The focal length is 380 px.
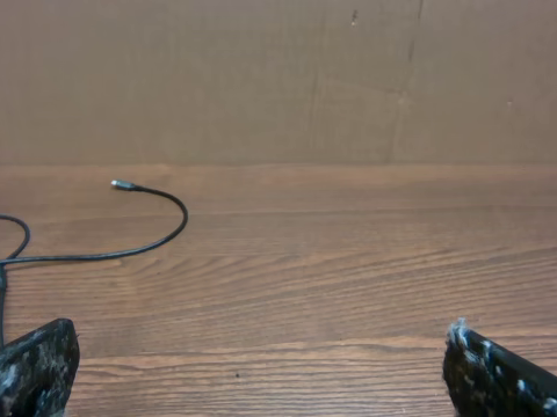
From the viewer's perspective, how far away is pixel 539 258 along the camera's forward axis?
437 mm

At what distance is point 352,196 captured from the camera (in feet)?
1.783

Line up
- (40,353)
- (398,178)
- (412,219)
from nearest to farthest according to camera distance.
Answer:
1. (40,353)
2. (412,219)
3. (398,178)

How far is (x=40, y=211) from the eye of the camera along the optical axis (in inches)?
17.96

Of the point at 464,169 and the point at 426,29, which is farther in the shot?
the point at 464,169

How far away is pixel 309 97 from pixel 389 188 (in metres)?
0.186

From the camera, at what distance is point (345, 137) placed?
627 millimetres

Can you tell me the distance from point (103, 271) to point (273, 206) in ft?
0.739

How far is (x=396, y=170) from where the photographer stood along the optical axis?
634 mm

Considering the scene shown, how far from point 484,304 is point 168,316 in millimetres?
297

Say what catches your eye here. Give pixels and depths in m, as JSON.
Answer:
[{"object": "brown cardboard wall", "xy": [266, 81], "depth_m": 0.568}]

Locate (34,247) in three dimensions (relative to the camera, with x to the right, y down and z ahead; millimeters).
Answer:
(-262, 42, 394)

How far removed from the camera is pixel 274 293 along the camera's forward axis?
359 mm

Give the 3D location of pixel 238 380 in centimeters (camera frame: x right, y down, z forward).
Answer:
(-3.0, 12.7, 27.5)

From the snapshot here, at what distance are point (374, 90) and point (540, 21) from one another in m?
0.270

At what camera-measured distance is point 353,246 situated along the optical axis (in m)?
0.436

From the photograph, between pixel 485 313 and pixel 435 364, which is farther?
pixel 485 313

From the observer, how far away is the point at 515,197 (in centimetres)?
57.6
